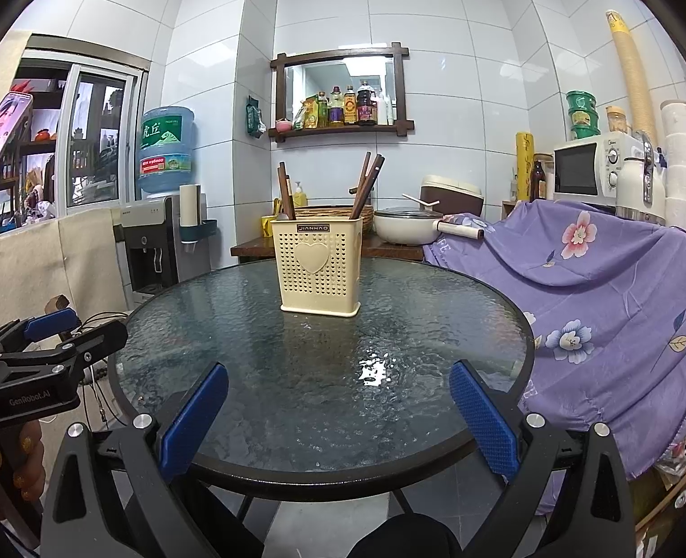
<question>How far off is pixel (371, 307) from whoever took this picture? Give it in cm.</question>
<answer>49 cm</answer>
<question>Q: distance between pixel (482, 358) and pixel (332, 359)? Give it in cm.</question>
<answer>19 cm</answer>
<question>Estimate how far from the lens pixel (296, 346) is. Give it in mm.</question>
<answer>362 mm</answer>
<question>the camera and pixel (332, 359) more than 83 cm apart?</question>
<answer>No</answer>
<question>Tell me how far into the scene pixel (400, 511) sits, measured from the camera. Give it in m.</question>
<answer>0.64 m</answer>
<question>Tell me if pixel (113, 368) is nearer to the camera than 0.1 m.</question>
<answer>No</answer>
